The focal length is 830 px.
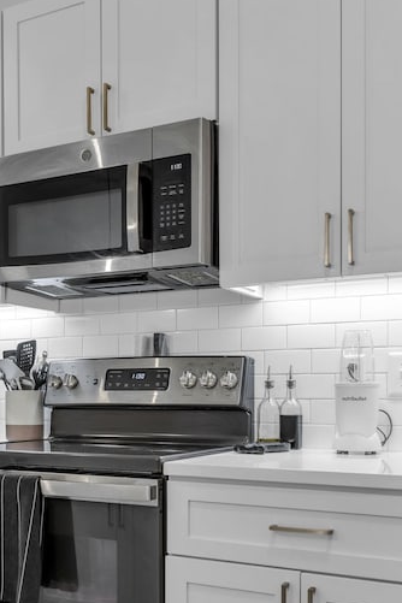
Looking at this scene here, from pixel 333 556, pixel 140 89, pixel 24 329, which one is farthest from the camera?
pixel 24 329

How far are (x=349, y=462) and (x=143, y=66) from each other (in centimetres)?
139

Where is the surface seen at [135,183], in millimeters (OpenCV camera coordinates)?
(-203, -357, 2587)

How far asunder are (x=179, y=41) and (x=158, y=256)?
659 mm

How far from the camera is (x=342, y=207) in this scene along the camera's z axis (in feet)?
7.77

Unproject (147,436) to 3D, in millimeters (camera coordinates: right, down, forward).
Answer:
(-182, 459, 2785)

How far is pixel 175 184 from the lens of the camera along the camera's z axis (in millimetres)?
2562

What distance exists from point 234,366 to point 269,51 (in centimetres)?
95

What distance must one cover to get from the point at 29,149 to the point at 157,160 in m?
0.55

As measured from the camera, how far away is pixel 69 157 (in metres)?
2.75

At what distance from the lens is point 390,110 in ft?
7.63

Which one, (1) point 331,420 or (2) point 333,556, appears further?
(1) point 331,420

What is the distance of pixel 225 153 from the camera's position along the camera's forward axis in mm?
2542

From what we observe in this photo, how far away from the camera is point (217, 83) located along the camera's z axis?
258 centimetres

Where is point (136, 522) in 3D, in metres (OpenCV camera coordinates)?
(-0.17, 0.59, 2.15)

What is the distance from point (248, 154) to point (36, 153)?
755 mm

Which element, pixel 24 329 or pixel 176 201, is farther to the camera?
pixel 24 329

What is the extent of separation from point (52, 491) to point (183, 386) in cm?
66

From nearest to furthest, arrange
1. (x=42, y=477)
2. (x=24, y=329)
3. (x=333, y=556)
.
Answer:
(x=333, y=556)
(x=42, y=477)
(x=24, y=329)

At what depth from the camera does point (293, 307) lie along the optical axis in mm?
2745

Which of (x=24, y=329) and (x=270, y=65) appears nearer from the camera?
(x=270, y=65)

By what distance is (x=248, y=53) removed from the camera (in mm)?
2531

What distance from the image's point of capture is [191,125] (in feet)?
8.31
